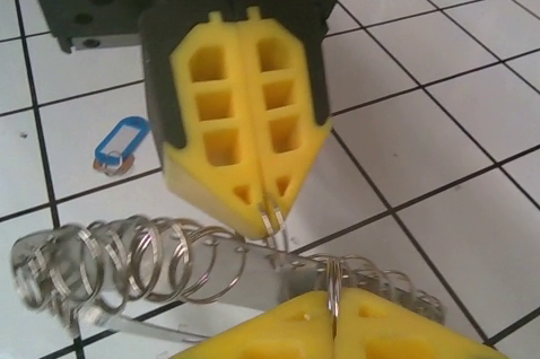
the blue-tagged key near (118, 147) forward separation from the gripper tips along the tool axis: 220 millimeters
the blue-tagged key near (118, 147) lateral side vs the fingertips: left
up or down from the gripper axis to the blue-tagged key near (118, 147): down
